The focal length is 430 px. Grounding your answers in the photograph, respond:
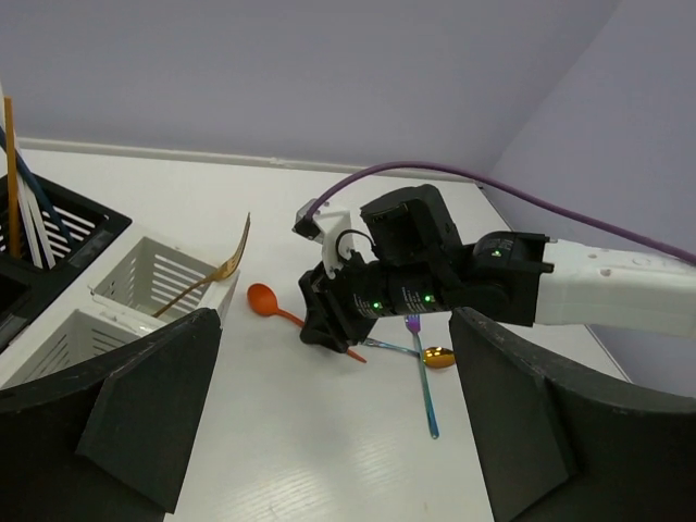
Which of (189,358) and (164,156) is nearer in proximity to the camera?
(189,358)

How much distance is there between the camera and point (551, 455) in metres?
0.075

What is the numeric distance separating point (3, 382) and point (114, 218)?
162 mm

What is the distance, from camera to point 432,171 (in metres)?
0.967

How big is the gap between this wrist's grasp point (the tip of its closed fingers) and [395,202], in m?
0.232

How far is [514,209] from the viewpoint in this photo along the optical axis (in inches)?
39.32

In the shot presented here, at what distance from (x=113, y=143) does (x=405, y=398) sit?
1.859 feet

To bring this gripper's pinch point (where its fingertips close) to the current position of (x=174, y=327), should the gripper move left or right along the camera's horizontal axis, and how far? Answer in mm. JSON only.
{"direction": "left", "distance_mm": 43}

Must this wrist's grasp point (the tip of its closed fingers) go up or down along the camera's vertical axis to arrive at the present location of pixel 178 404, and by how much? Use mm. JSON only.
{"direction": "down", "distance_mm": 21}

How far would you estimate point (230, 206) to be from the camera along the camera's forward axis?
63.4cm

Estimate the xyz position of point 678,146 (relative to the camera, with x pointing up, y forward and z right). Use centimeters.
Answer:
(20.7, 71.9, 55.8)

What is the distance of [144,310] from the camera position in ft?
1.466

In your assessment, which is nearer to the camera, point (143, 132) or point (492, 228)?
point (143, 132)

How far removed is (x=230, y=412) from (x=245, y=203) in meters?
0.329

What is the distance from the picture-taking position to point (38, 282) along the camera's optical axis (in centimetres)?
31.3

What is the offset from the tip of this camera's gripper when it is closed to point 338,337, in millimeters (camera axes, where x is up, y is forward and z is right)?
(-62, 322, -8)

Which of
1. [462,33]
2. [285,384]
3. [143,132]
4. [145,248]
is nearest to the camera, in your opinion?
[145,248]

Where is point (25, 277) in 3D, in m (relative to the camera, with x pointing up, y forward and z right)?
(-0.008, 0.311, -0.240)

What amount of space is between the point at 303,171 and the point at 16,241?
47.2cm

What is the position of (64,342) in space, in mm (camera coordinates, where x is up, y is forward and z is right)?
(-56, 315, -214)

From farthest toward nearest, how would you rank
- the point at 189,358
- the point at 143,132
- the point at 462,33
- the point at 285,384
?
the point at 462,33 > the point at 143,132 > the point at 285,384 > the point at 189,358

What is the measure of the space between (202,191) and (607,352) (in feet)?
2.542

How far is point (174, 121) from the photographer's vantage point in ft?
2.142

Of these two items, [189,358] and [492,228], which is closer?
[189,358]

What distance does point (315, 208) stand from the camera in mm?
425

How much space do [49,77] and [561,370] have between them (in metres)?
0.679

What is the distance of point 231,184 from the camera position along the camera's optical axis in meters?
0.666
